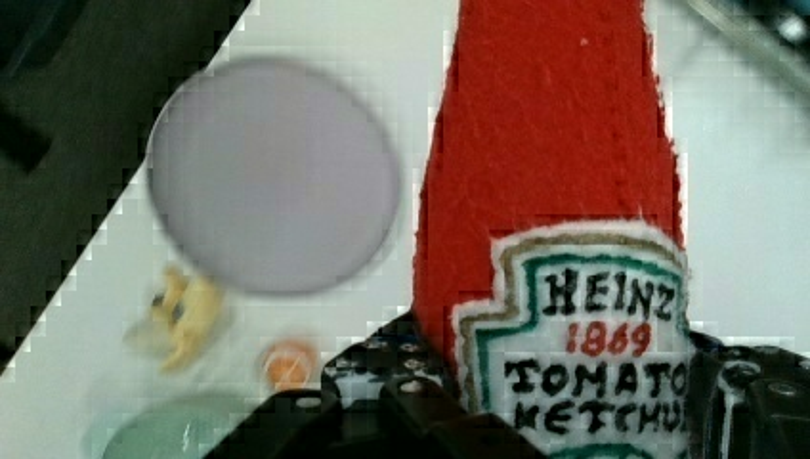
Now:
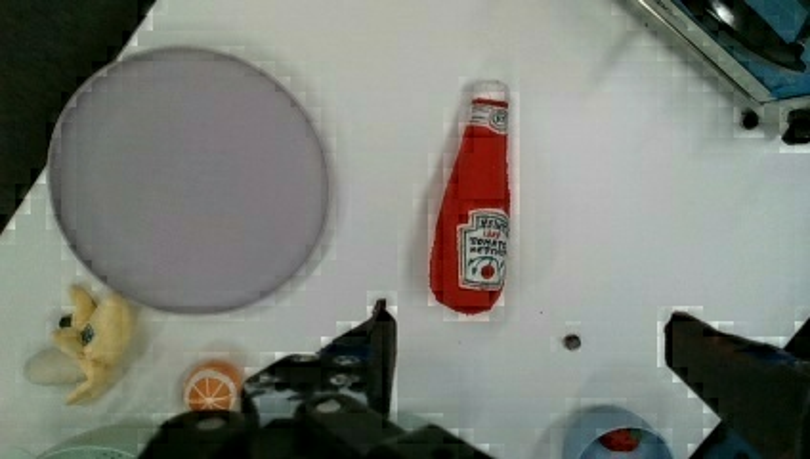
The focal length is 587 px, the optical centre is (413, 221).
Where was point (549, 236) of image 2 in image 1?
hidden
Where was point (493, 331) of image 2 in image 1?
hidden
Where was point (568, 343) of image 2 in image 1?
hidden
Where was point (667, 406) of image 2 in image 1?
hidden
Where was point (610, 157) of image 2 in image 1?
hidden
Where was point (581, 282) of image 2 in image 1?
hidden
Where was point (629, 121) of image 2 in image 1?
hidden
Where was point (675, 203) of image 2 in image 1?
hidden
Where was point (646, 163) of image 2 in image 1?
hidden
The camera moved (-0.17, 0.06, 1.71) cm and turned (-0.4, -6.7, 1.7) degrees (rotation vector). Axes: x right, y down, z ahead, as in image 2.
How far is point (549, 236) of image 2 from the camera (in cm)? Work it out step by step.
Same point in image 1: hidden, so can't triangulate
Estimated depth ≈ 51.5 cm
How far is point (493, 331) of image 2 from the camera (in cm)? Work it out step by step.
Same point in image 1: hidden, so can't triangulate
Estimated depth ≈ 51.2 cm
